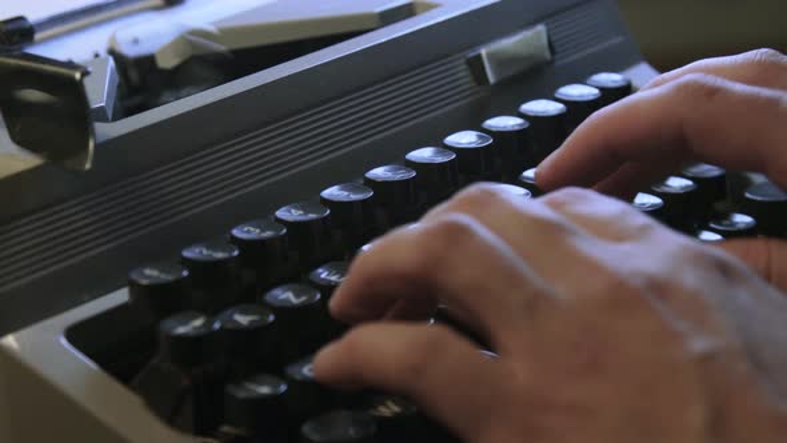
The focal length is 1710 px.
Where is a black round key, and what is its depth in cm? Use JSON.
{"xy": [184, 374], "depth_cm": 38.8}
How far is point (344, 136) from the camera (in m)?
0.476
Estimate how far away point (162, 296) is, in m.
0.400
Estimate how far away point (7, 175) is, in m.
0.414
